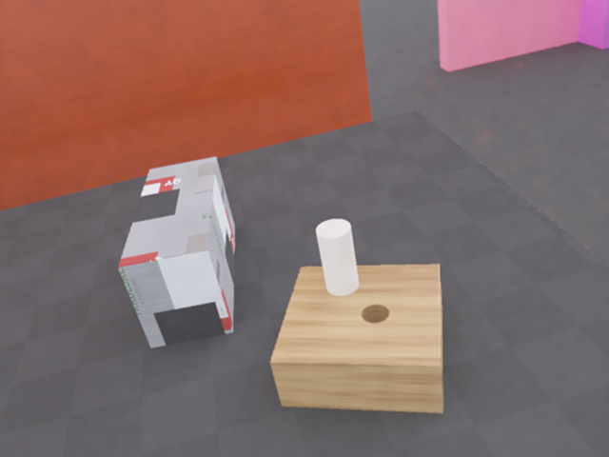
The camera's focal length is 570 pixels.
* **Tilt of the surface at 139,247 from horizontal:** 0 deg
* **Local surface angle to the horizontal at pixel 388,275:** 0 deg
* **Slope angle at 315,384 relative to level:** 90 deg
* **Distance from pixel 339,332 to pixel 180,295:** 9 cm
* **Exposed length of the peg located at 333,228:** 4 cm
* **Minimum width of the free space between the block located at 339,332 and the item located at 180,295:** 4 cm
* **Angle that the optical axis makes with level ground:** 31 deg
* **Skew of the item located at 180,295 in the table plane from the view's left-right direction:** 84 deg
